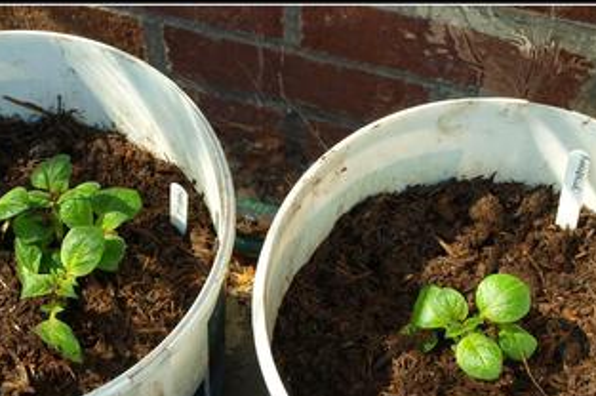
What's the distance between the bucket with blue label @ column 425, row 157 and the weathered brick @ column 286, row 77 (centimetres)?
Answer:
14.2 centimeters
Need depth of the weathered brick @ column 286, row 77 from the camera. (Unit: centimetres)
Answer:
105.4 centimeters
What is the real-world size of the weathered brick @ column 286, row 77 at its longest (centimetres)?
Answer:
18.9 centimeters
